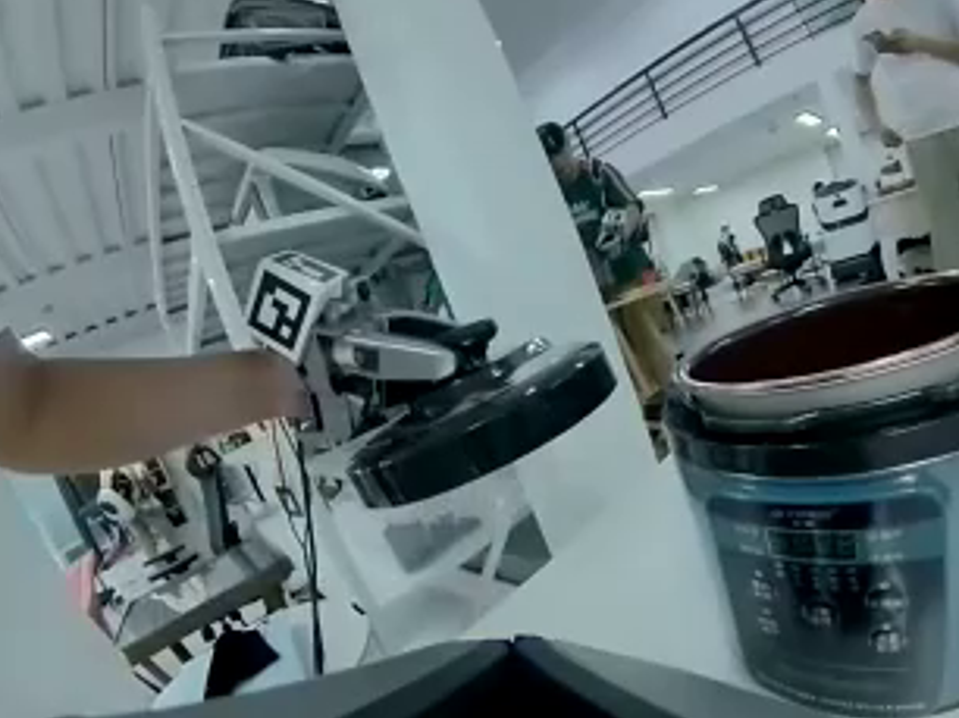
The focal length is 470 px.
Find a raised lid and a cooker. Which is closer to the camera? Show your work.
Raised lid: at (468, 421), depth ≈ 30.6 cm
Cooker: at (882, 500), depth ≈ 16.3 cm
Depths: 16.3 < 30.6
Answer: cooker
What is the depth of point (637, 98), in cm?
569.6
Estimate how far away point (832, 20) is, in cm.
383.6
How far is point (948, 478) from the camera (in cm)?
14.9
